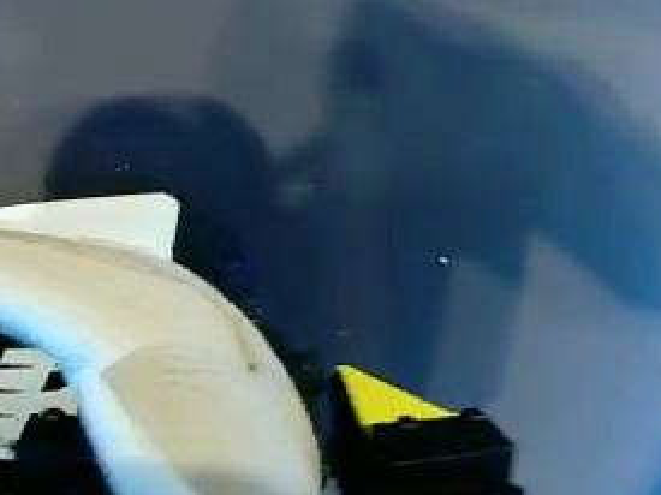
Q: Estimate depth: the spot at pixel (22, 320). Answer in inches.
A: 2.5 inches.
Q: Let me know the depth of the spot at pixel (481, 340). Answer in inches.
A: 7.9 inches.
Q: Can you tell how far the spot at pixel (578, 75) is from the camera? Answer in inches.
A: 8.6 inches.
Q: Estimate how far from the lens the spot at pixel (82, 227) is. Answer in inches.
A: 4.3 inches.
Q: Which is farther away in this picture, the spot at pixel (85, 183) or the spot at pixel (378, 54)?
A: The spot at pixel (378, 54).
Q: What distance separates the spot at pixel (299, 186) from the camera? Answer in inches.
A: 6.5 inches.
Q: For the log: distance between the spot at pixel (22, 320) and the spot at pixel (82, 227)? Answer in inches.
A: 1.9 inches.
